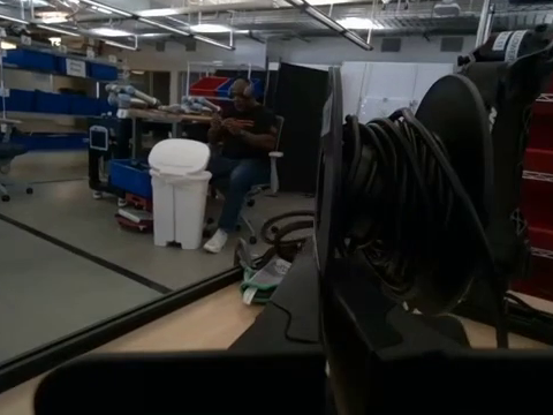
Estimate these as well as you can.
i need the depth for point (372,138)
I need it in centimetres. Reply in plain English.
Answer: 11 cm from the camera.
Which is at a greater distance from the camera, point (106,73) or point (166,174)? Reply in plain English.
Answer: Point (106,73) sits farther back.
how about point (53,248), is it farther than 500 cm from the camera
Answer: No
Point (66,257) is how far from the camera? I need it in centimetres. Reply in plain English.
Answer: Around 255 cm.
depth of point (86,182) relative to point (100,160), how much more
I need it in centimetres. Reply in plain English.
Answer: By about 90 cm.
